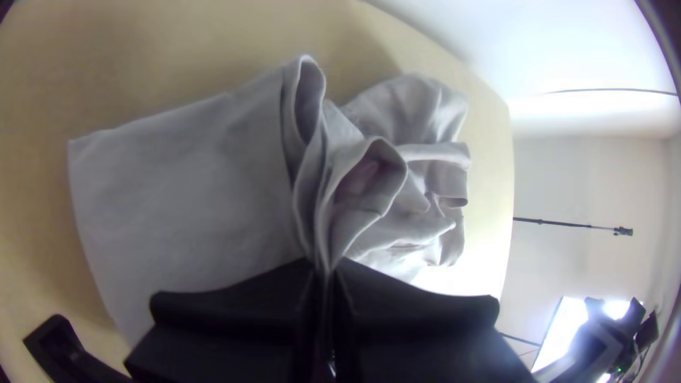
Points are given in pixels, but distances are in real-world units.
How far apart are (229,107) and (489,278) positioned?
64.1cm

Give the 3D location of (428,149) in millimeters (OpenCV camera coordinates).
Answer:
(104, -46, 223)

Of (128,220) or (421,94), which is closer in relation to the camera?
(128,220)

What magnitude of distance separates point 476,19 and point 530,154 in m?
1.38

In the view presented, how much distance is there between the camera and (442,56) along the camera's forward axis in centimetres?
33.1

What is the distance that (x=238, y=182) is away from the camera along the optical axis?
166 mm

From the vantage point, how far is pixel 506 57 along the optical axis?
0.46 m

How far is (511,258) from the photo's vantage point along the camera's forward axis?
1231 millimetres

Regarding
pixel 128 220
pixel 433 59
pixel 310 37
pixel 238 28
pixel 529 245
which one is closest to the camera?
pixel 128 220

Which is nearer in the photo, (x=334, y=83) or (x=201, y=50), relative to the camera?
(x=201, y=50)

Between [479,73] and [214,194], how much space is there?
824mm

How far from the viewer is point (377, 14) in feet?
0.83

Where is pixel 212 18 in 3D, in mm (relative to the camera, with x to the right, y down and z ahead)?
(-98, -157, 158)

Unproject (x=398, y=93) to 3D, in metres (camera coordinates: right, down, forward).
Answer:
(0.079, -0.108, 0.234)

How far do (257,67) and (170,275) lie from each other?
0.595 ft

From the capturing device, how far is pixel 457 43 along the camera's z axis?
0.46m

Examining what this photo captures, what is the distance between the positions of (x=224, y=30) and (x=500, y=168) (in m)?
0.60

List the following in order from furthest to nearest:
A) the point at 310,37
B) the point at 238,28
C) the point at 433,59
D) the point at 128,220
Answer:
the point at 433,59
the point at 310,37
the point at 238,28
the point at 128,220

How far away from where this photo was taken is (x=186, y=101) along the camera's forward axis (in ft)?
0.52

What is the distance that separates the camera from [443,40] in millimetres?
458

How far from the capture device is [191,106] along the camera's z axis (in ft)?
0.52

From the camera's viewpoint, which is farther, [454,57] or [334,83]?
[454,57]

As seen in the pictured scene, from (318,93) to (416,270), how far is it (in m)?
0.24
